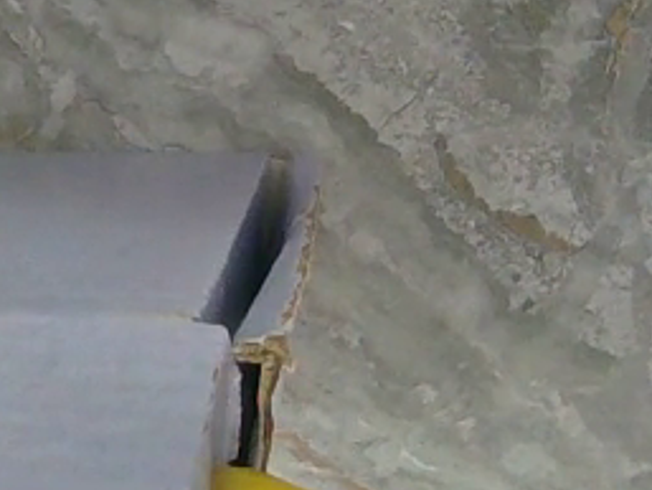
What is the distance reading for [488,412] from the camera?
0.24 metres

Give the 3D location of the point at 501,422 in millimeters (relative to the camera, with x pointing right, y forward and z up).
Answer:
(39, 238, -40)

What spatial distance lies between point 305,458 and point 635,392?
7.6 cm

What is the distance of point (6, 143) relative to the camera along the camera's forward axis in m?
0.23

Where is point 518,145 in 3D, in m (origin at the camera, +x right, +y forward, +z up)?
(0.043, 0.229, 0.023)

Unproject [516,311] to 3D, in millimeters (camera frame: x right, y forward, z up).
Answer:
(42, 234, -14)

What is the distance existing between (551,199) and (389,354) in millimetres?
51

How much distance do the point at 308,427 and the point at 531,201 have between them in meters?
0.07

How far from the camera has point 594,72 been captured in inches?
8.91

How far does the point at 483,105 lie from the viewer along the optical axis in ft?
0.75

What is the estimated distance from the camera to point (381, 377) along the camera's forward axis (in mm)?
237

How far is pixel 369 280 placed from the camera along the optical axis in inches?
9.19

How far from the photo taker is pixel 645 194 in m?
0.23

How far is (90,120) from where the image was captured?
22.8 cm

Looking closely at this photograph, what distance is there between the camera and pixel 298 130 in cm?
22.8

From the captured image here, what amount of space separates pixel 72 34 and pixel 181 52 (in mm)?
26
